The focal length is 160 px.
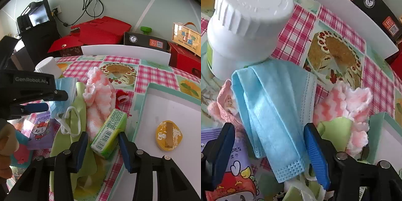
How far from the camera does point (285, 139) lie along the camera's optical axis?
0.10 m

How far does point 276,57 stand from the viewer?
0.19 meters

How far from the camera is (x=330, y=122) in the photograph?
137 mm

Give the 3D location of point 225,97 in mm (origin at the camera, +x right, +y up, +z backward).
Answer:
(-67, 2, -125)

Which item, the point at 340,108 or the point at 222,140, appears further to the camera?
the point at 340,108

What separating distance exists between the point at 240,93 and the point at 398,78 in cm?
42.2

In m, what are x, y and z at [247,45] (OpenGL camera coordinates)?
(-0.033, 0.035, -0.089)

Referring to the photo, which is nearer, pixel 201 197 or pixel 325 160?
pixel 201 197

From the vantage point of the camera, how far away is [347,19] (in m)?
0.33

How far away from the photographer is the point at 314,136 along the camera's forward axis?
102mm

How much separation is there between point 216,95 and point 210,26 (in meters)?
0.07

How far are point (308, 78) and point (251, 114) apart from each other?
0.06 meters

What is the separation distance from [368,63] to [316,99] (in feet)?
0.54

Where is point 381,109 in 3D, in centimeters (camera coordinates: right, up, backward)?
(16.0, -2.1, -27.9)

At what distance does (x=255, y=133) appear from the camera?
11.4 centimetres

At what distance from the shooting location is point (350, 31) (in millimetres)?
290

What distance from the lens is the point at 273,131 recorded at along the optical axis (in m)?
0.10

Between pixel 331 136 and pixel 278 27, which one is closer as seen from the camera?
pixel 278 27

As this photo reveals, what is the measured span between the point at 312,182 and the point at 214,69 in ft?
0.45

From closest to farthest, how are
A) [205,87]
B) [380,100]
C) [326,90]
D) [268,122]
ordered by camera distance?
[268,122] → [205,87] → [326,90] → [380,100]

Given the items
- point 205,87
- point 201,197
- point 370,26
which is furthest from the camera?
point 370,26

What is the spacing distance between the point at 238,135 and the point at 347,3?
34.2 cm

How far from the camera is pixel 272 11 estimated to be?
0.246 feet
